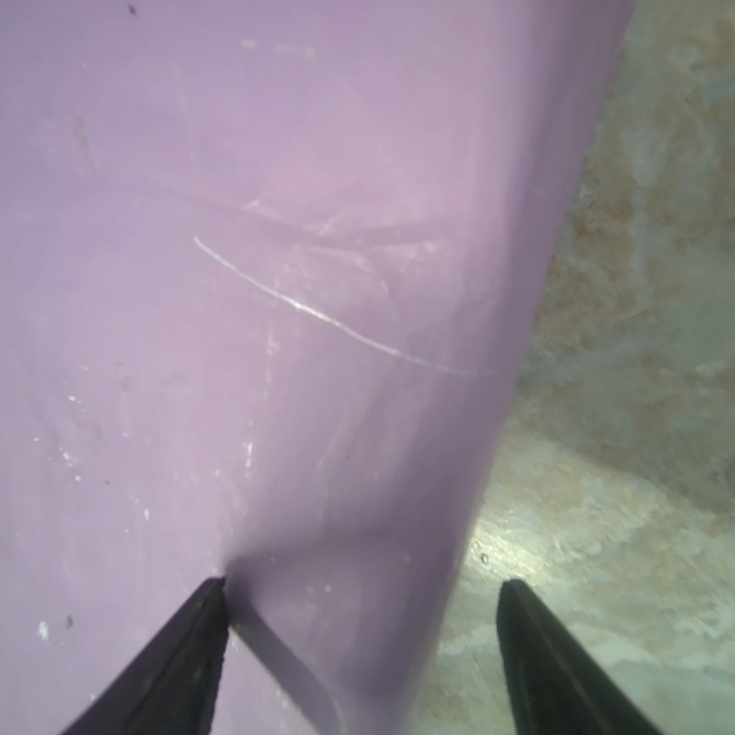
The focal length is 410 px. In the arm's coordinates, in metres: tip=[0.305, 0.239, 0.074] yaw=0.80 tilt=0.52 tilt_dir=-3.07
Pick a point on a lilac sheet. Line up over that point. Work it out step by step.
Lilac sheet: at (267, 190)
Going straight down, the gripper lands at: (429, 492)
Gap right in the image ≈ -0.009 m
Gap up in the image ≈ 0.081 m
Image right, in the arm's axes = (cos(yaw), sin(yaw)) = (cos(0.80), sin(0.80)) = (0.697, 0.717)
Image up, in the arm's axes = (-sin(yaw), cos(yaw)) = (-0.717, 0.697)
Move = gap right * image right + gap up * image up = -0.009 * (0.697, 0.717) + 0.081 * (-0.717, 0.697) = (-0.064, 0.050) m
New position = tip + move = (0.305, 0.239) + (-0.064, 0.050) = (0.241, 0.289) m
Distance to move = sqrt((-0.064)^2 + 0.050^2) = 0.081 m
Already lined up (within 0.02 m)? 0.081 >= 0.02, so no
